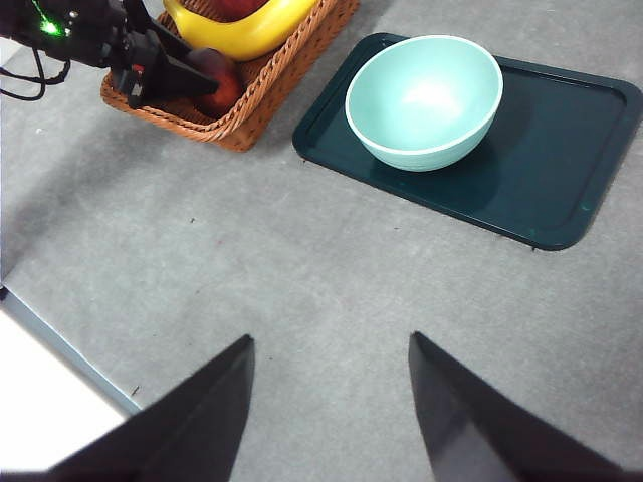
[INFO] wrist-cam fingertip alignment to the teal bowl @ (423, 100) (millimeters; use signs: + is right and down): 83, -41
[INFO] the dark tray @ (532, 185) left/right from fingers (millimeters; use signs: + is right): 156
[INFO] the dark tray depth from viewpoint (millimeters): 351
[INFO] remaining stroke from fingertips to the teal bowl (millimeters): 317
